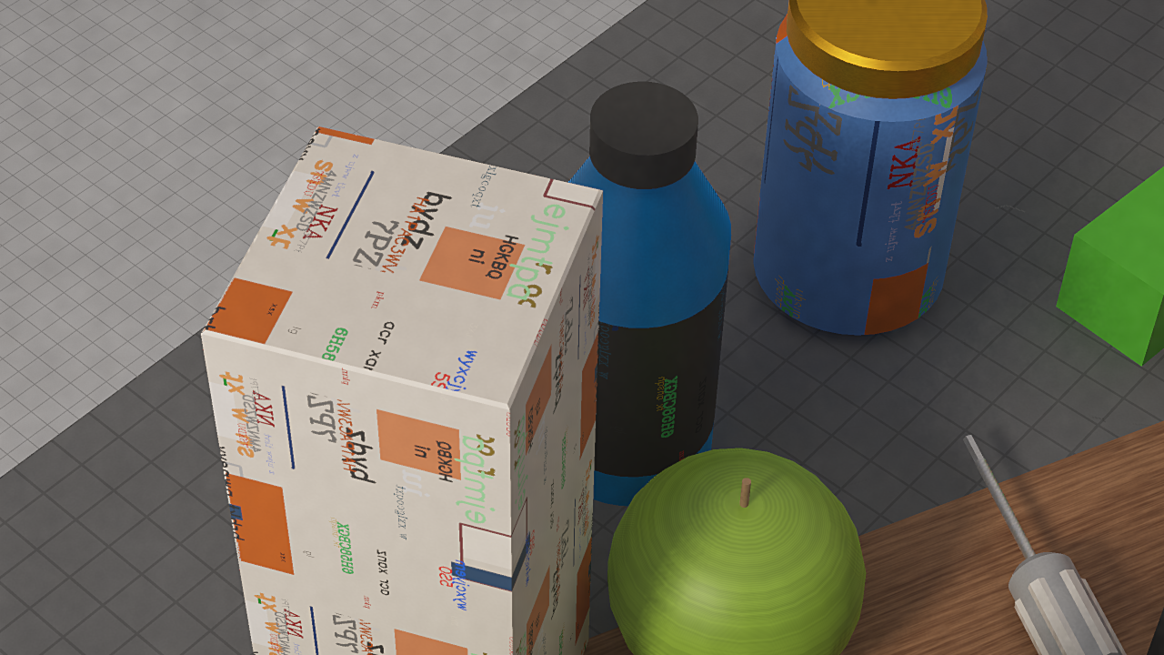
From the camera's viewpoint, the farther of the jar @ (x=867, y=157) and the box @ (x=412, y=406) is the jar.
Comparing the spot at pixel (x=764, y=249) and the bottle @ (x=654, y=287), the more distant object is the spot at pixel (x=764, y=249).
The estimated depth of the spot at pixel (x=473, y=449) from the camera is 50.2 cm.
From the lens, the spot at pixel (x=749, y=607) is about 61.3 cm away.
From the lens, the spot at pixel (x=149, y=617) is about 67.9 cm away.
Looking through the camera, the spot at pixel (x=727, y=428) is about 73.2 cm away.
